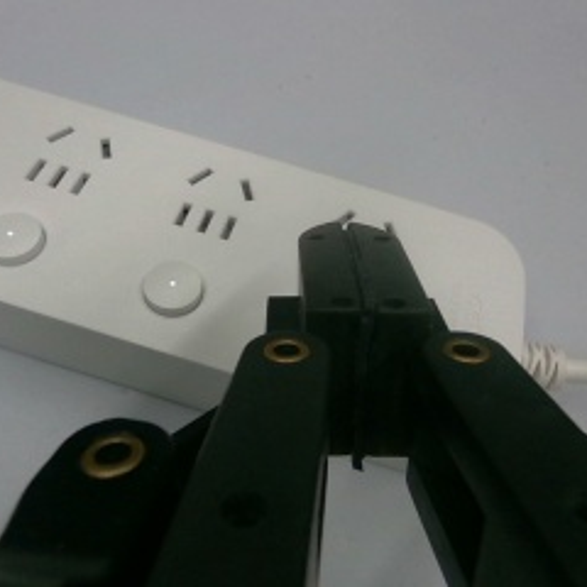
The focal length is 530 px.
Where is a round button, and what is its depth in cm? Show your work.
Pixel: (174, 284)
Endpoints: (146, 302), (199, 276)
Size in pixels = sqrt((199 - 146)**2 + (302 - 276)**2) = 59 px
Real size ~ 1.4 cm
Distance from the camera = focal length * real size / size in pixels = 530 * 1.4 / 59 = 12.6 cm
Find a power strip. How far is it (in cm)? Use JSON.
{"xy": [74, 233], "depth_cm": 13.6}
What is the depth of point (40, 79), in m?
0.204
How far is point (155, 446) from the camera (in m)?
0.064
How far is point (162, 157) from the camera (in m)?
0.152
